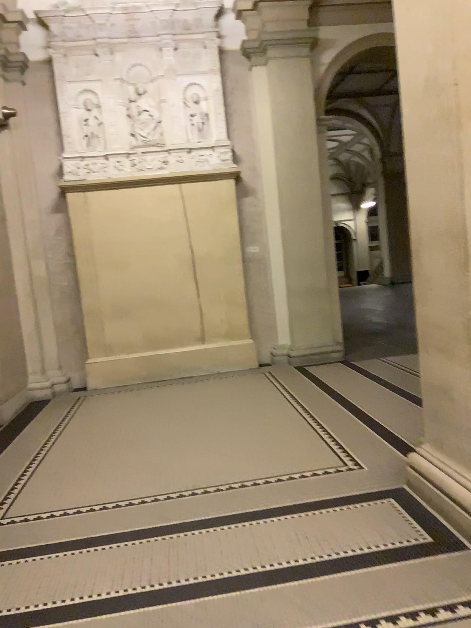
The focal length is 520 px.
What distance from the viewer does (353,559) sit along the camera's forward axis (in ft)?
7.93

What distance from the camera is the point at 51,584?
246cm

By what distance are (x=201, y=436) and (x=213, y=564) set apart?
1.85m

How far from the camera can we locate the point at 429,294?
267 centimetres

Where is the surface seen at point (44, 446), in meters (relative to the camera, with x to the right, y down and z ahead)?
(-1.62, 1.18, 4.43)

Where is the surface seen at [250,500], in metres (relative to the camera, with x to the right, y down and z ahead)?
(0.09, 1.16, 3.12)

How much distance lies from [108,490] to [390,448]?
1.96m

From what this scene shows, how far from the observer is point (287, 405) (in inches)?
195

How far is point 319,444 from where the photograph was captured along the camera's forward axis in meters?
3.90

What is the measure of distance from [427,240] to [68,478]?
2872mm

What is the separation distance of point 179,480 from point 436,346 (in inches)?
74.9

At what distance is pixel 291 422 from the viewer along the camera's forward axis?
4.47 m

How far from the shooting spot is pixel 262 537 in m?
2.68

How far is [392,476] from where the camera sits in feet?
10.7

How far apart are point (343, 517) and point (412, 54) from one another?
7.91 feet

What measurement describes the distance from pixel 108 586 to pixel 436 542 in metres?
1.55

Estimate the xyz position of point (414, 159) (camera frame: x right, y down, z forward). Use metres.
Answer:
(0.92, -0.75, 2.66)

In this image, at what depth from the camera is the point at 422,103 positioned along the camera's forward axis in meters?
2.56
